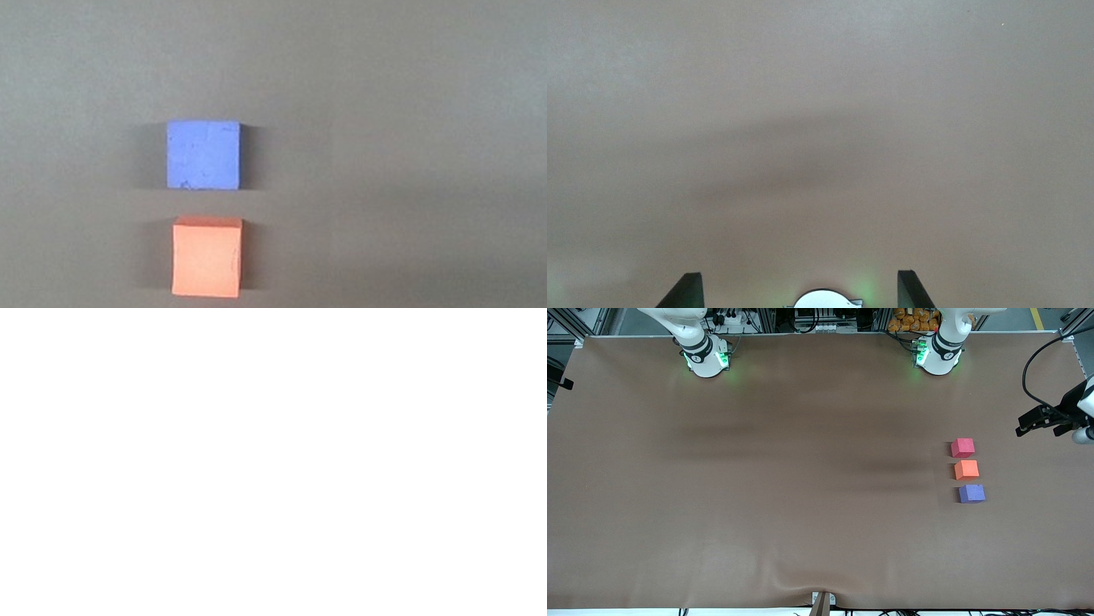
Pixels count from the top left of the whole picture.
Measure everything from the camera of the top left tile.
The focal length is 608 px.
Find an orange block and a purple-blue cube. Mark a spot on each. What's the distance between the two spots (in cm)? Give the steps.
Orange block: at (207, 257), depth ~ 53.5 cm
Purple-blue cube: at (202, 156), depth ~ 52.2 cm
Gap in the image plane ~ 8.7 cm
Depth gap = 53.5 - 52.2 = 1.3 cm
Distance = sqrt(gap in the image plane**2 + depth gap**2) = sqrt(8.7**2 + 1.3**2) = 8.8 cm
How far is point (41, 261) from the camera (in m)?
0.590
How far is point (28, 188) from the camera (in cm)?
58.0
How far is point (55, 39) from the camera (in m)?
0.563
